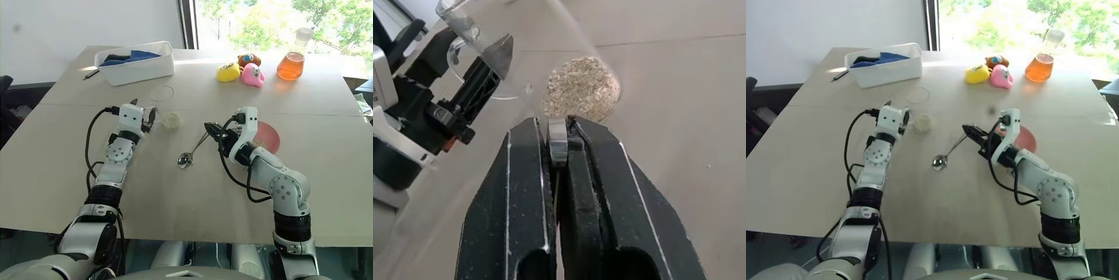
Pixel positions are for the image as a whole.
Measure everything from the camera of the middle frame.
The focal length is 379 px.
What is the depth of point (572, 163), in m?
0.074
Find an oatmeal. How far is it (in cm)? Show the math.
Position in the image: (582, 88)
Edge pixels: (548, 83), (618, 92)
Span in the image = sqrt((618 - 548)**2 + (92 - 83)**2) = 71 px
Real span ~ 4.6 cm
Depth = focal length * real span / span in the image = 379 * 4.6 / 71 = 24.6 cm
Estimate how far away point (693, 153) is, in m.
0.170
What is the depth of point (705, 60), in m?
0.203
